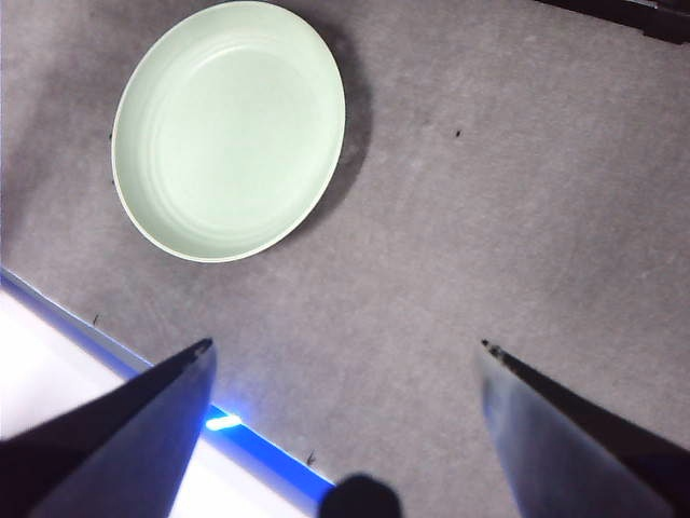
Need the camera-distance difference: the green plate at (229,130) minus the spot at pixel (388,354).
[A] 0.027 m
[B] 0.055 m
[B]

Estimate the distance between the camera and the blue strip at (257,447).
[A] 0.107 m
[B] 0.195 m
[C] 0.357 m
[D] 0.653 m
[C]

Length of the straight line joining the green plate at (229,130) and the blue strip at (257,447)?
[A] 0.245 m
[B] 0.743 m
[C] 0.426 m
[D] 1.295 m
[A]

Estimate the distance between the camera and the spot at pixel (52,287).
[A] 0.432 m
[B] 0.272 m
[A]

